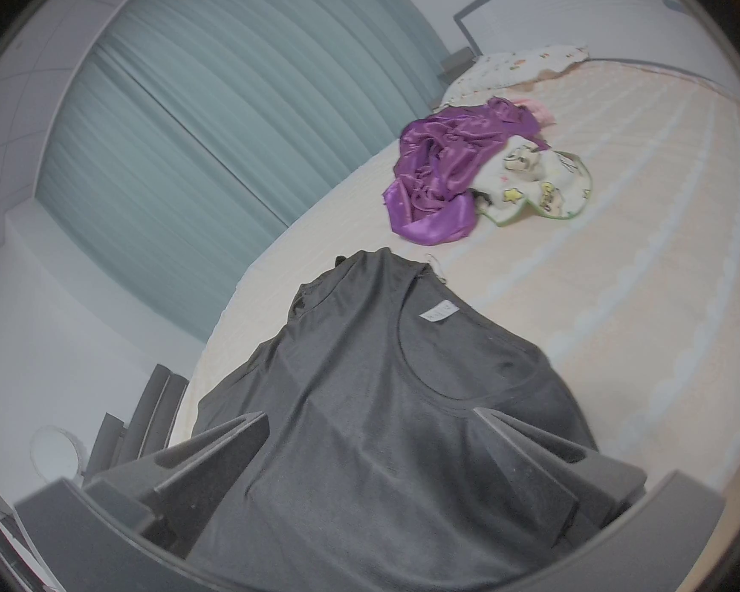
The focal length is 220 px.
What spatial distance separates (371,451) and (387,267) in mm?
207

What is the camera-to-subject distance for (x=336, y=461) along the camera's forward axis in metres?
0.16

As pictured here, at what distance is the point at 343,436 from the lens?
17.1 centimetres

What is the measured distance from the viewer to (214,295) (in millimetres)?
1753

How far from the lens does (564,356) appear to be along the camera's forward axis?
0.12 metres

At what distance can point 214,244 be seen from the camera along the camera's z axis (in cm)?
149.6

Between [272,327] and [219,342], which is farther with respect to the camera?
[219,342]

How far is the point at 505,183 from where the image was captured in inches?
7.82

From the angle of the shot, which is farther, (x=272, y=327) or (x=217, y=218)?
(x=217, y=218)

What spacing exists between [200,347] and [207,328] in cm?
29.2

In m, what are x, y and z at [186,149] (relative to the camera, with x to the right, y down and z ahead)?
(-1.244, -1.020, 1.060)

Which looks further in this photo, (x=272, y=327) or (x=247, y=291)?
(x=247, y=291)

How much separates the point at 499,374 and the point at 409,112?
5.684ft

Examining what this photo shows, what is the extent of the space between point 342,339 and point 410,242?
17.3 cm

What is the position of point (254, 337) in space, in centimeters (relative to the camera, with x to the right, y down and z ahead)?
(-27.2, 9.7, 47.6)

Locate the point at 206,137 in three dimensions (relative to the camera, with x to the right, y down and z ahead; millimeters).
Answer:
(-1073, -1066, 1060)

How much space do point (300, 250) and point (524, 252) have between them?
24.95 inches

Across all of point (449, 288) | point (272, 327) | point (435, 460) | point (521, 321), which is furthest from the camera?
point (272, 327)

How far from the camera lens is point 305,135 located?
1.22 m

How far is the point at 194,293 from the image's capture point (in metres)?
1.69

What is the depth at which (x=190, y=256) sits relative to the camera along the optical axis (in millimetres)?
1494

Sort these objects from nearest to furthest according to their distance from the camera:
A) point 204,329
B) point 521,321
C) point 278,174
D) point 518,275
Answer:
point 521,321, point 518,275, point 278,174, point 204,329

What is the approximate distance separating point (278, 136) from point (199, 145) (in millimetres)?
570
